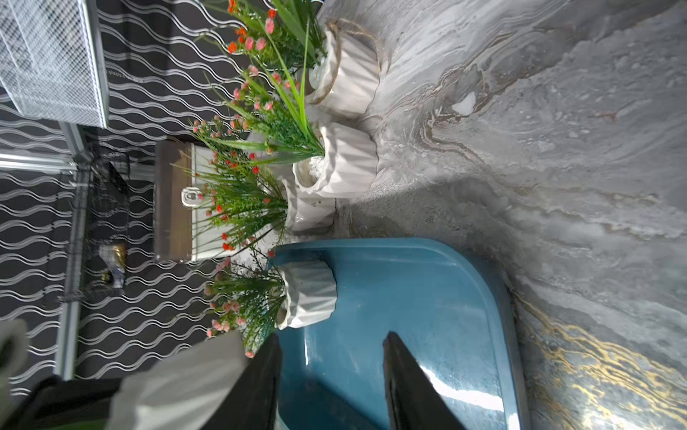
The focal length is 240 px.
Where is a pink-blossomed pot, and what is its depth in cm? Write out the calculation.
Pixel: (347, 85)
Endpoints: (317, 64), (376, 87)
Apparent size = √((376 - 317)² + (87 - 64)²) = 63 px
Physical size ≈ 7.9 cm
Depth = focal length × physical size / apparent size = 240 × 7.9 / 63 = 30.1 cm
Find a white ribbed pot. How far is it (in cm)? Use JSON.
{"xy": [308, 303], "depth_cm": 34.2}
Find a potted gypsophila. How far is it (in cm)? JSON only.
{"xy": [263, 299], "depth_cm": 34.5}
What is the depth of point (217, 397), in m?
0.170
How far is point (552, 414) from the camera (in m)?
0.176
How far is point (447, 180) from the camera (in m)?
0.241
